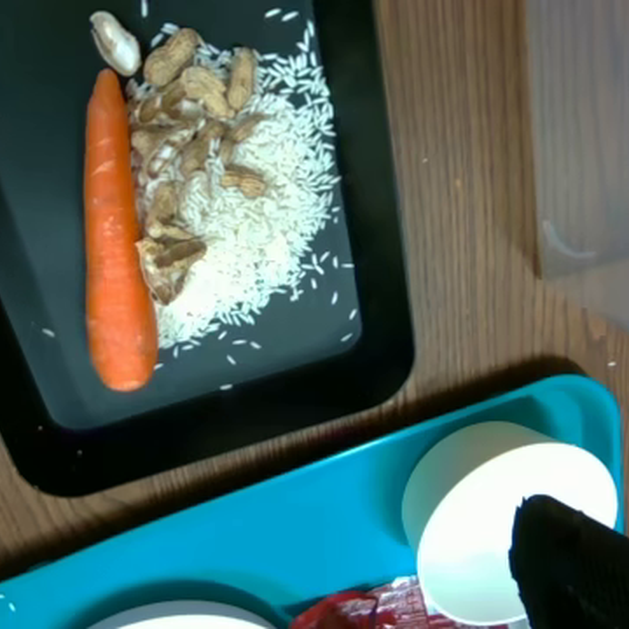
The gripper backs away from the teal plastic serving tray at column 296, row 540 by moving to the left.
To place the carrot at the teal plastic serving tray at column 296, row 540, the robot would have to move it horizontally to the right in the image.
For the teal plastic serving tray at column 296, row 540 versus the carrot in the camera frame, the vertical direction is down.
